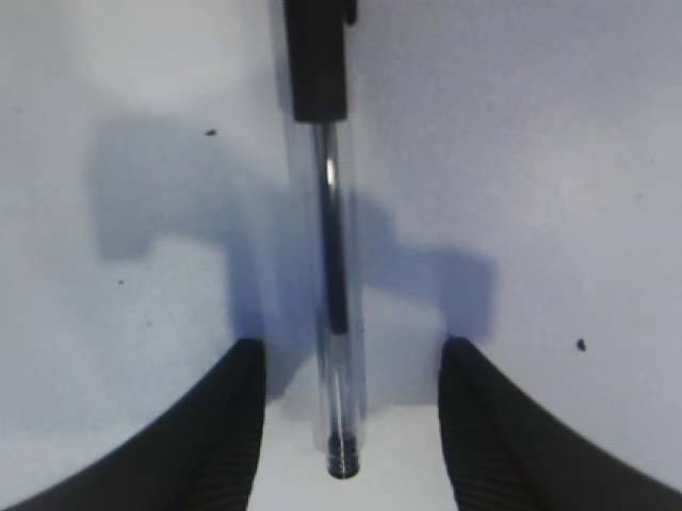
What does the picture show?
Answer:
A clear-barrelled pen with a black top lies on a pale, speckled surface, with two dark gripper fingers at the bottom of the view.
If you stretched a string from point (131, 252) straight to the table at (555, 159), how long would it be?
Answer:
around 87 mm
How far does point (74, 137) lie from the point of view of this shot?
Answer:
around 99 mm
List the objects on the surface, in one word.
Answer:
Pen
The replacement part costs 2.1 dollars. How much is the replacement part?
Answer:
The replacement part costs 2.1 dollars.
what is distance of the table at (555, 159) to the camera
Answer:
around 105 mm
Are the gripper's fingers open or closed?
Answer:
Open, spread apart
